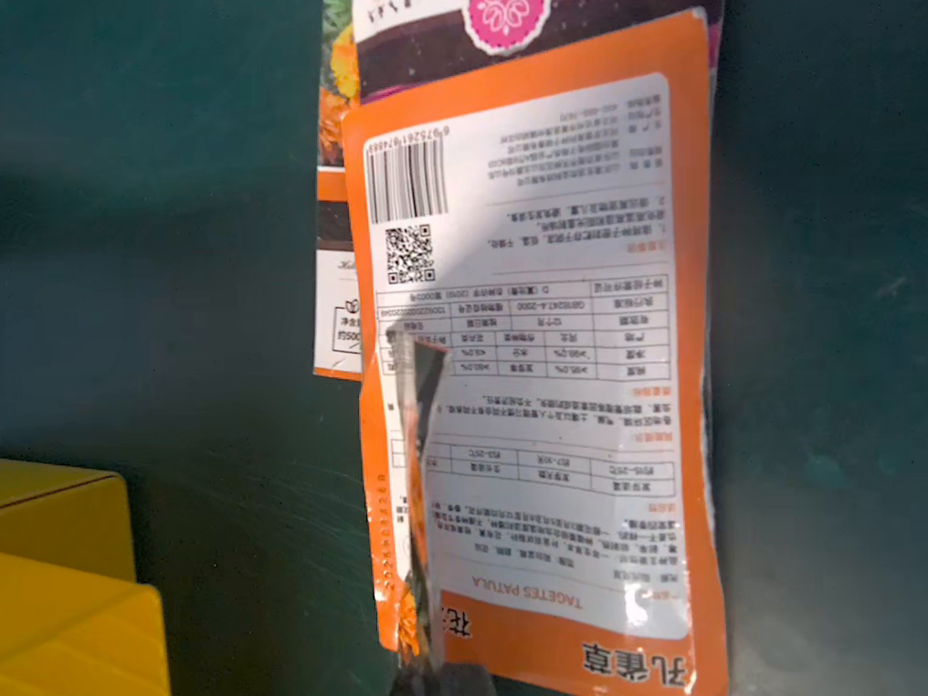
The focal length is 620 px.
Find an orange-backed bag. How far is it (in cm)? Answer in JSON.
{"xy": [526, 174], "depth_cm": 16.9}
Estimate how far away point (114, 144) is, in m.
0.288
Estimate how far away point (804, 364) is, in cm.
15.3
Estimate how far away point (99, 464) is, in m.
0.321
